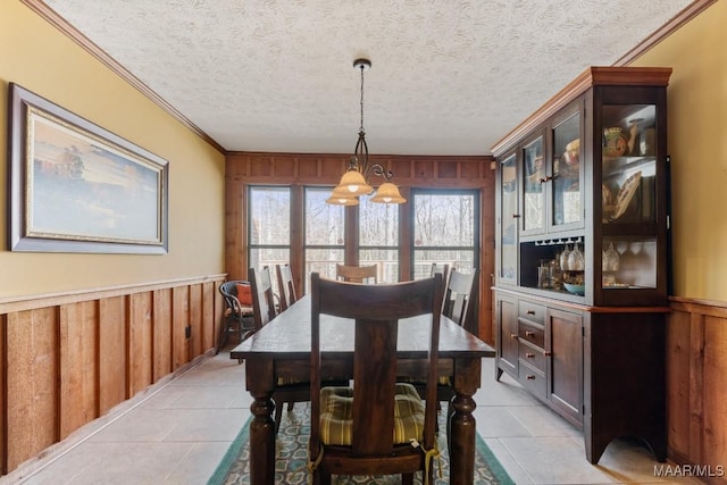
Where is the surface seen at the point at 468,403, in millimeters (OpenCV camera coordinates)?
(419, 643, 1411)

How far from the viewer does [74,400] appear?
83.7 inches

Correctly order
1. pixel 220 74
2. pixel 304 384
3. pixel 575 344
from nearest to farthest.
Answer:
pixel 304 384 → pixel 575 344 → pixel 220 74

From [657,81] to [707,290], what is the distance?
116cm

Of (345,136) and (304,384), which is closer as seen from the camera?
(304,384)

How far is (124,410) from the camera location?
8.36 ft

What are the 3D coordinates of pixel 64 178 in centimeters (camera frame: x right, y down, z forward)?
(-173, -37, 205)

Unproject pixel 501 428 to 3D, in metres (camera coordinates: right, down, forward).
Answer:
(0.92, 1.24, 2.36)

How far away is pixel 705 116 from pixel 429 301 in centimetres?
187

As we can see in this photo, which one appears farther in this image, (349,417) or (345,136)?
(345,136)

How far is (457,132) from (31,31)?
3322mm

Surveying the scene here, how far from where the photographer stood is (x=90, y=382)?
2.26m

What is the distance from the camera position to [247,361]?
141 cm

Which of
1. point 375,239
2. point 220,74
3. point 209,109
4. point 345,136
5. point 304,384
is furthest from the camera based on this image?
point 375,239

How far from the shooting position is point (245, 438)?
219cm

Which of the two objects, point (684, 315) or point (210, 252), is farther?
point (210, 252)

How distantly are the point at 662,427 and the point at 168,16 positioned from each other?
3.55 metres

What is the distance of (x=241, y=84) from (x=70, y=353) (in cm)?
212

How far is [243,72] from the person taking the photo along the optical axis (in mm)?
2516

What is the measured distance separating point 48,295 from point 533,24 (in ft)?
10.0

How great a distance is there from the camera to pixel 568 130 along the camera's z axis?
7.48 ft

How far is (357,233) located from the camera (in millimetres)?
4656

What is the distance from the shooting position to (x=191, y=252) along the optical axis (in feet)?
11.9
